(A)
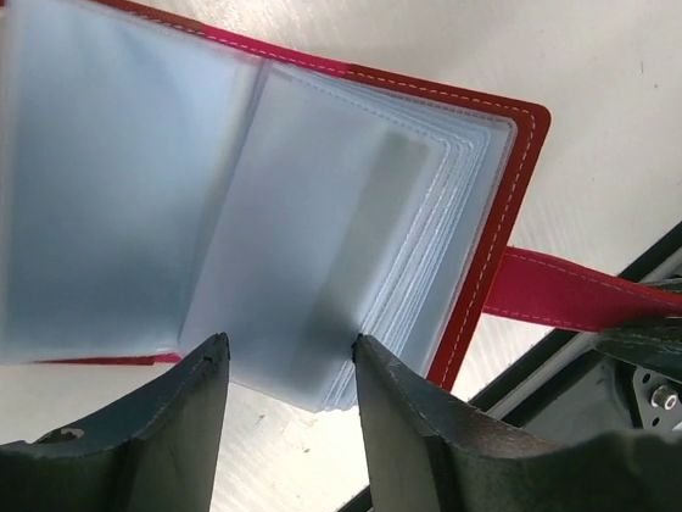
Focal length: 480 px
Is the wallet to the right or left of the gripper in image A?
left
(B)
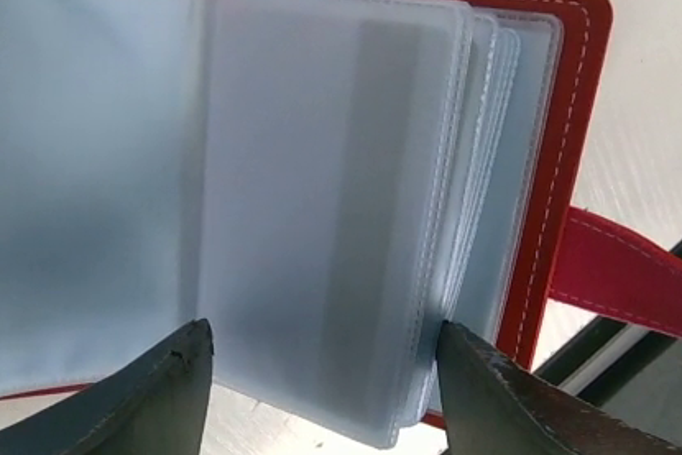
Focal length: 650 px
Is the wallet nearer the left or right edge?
left
